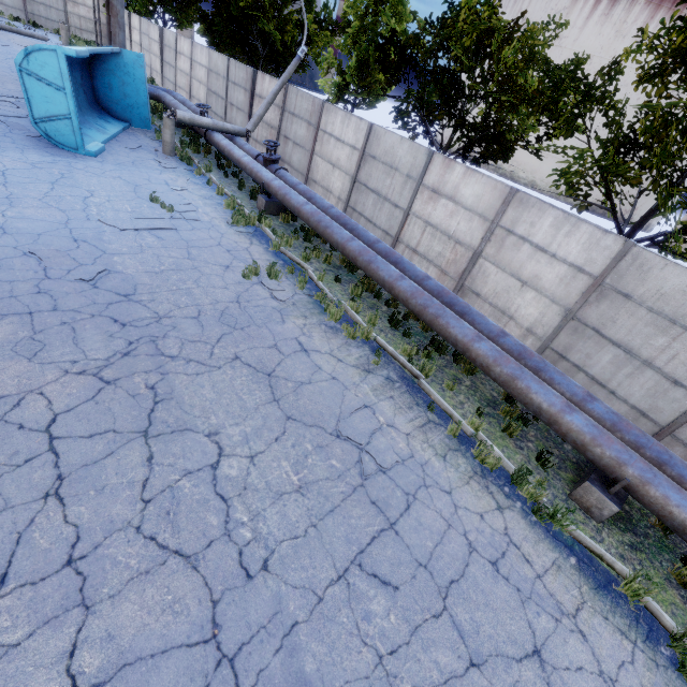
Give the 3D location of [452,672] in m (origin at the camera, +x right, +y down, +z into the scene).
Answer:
(1.16, 3.50, 3.65)

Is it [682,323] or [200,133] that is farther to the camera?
[200,133]

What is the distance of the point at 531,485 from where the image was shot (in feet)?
19.4

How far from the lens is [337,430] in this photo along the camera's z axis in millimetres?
5711

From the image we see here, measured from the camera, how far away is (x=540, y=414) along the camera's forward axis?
627 centimetres

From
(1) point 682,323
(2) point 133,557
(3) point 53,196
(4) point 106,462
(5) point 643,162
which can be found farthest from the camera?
(5) point 643,162

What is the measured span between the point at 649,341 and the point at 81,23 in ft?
167

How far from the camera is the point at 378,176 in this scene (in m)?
11.9

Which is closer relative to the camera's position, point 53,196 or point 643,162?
point 53,196

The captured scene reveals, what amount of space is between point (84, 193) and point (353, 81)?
49.6ft

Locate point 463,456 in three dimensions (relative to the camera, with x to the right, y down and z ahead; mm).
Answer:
(2137, 2022, 6133)

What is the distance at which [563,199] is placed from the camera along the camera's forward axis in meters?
64.9

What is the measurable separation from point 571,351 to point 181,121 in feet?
51.7

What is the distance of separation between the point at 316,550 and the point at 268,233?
366 inches

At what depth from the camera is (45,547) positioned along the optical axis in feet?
11.2

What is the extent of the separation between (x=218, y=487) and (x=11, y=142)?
13.3m

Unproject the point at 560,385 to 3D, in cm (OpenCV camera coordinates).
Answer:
(432, 84, 683)

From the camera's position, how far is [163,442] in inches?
183

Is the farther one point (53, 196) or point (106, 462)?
point (53, 196)

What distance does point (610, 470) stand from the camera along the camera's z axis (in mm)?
5590

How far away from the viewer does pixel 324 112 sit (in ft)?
43.7

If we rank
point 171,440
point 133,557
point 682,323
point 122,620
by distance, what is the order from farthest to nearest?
point 682,323, point 171,440, point 133,557, point 122,620

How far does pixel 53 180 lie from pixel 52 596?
10673mm
